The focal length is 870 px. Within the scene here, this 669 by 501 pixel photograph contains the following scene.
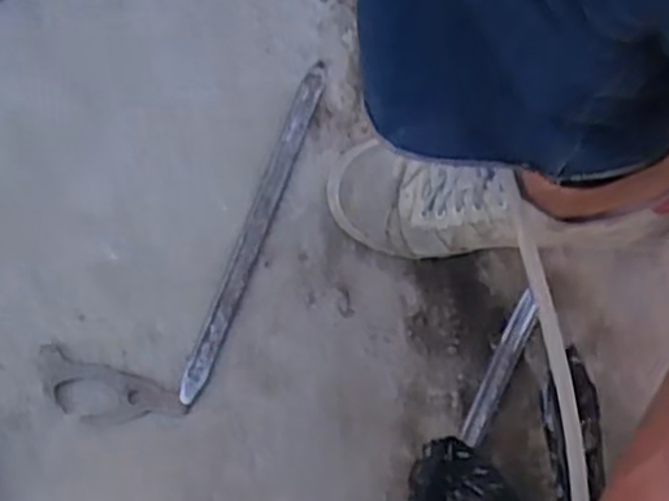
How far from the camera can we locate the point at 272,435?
2.275 ft

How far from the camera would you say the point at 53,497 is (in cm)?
65.4

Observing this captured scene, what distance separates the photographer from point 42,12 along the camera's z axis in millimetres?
728

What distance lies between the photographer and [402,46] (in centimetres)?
47.0

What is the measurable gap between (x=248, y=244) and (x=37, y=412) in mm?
214

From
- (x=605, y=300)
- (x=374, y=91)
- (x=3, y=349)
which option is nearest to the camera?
(x=374, y=91)

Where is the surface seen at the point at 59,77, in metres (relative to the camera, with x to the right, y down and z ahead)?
(-0.231, -0.146, 0.713)

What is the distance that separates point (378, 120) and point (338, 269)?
21.2 centimetres

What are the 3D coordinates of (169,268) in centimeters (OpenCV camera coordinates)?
(-13.5, 1.4, 70.4)

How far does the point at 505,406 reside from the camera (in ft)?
2.434

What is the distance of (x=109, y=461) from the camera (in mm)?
664

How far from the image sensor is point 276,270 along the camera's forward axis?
0.721 metres

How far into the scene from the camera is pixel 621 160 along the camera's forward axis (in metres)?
0.560

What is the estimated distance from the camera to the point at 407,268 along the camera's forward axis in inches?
29.08

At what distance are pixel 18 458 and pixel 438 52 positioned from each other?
442 mm

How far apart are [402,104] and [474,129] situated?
0.160 ft

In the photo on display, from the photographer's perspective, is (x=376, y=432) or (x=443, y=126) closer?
(x=443, y=126)

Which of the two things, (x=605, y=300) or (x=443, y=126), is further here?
(x=605, y=300)

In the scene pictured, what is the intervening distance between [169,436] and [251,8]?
14.94 inches

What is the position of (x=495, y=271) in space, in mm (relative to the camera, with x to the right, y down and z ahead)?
(133, 18, 744)

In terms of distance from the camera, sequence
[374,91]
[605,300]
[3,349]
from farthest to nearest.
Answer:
[605,300] → [3,349] → [374,91]

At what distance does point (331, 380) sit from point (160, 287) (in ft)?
0.522
